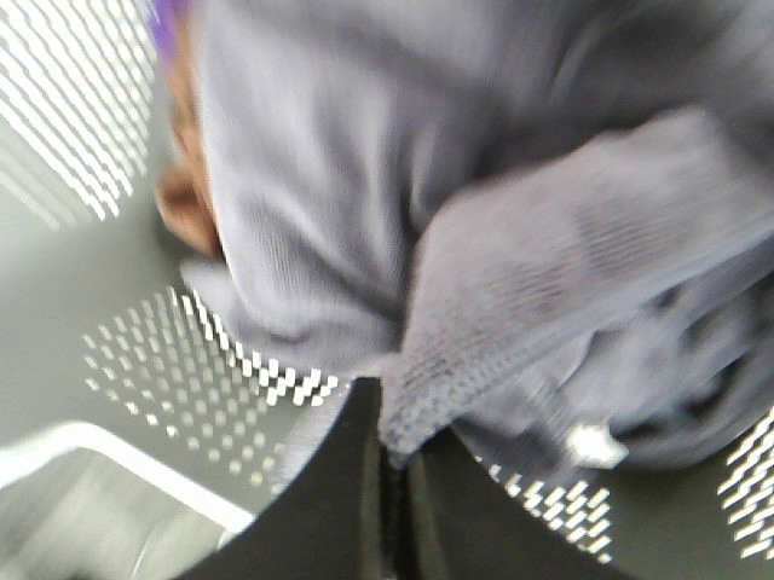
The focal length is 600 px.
Q1. How far away from the viewer does the small white tag near (593, 445) sit in centimeters?
A1. 29 centimeters

Q2. So how far away from us is the grey perforated basket near (144, 361) in this picture in centimeters?
A2. 29 centimeters

Q3. In the real world, how wide is the small white tag near (593, 445) in centimeters?
A3. 3 centimeters

Q4. Say how far the grey perforated basket near (144, 361) is from the small white tag near (593, 445). [centimeters]
A4. 22 centimeters

